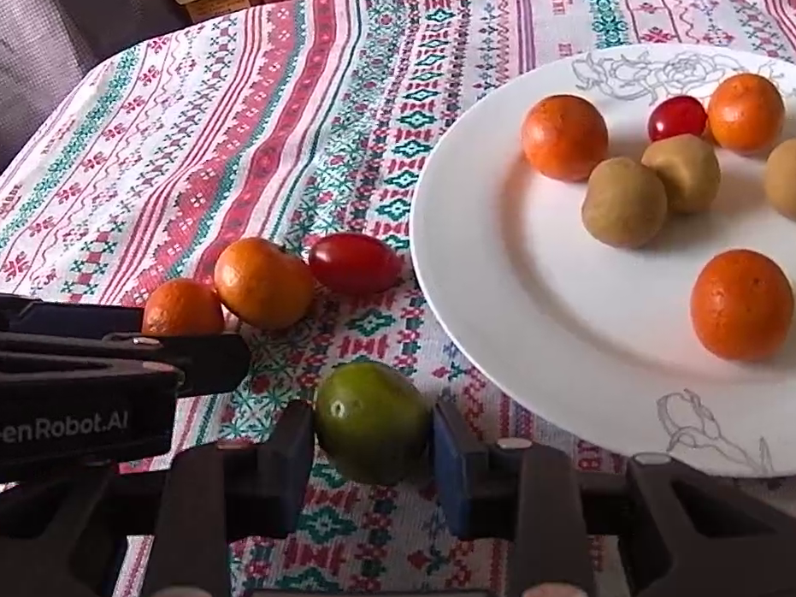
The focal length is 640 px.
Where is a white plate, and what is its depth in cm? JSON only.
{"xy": [479, 308], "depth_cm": 18.1}
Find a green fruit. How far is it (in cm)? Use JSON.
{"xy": [370, 431], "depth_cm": 13.6}
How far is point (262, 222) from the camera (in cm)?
25.3
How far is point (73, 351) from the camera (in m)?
0.131
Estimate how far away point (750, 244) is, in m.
0.180
